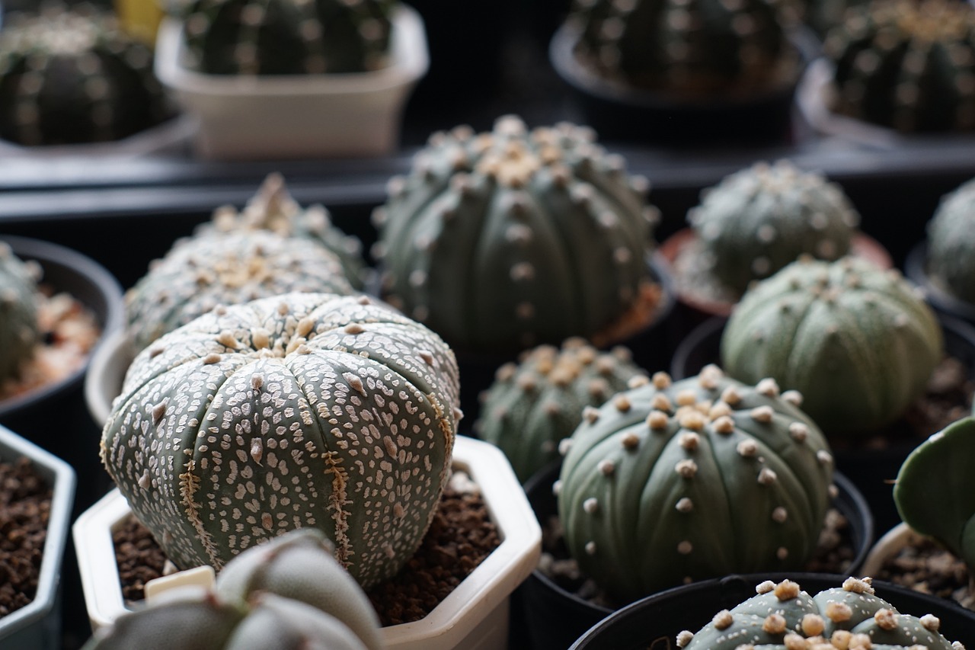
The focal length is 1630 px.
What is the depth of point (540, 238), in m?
0.483
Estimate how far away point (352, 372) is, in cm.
35.1
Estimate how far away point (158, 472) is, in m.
0.345
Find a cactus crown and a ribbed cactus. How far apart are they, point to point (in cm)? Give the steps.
Cactus crown: pixel (518, 237), depth: about 47.8 cm
Ribbed cactus: pixel (289, 431), depth: about 34.1 cm
Gap across the image: about 7.0 cm
Depth gap = 47.8 - 34.1 = 13.7 cm
Distance = sqrt(gap across the image^2 + depth gap^2) = sqrt(7.0^2 + 13.7^2) = 15.4 cm
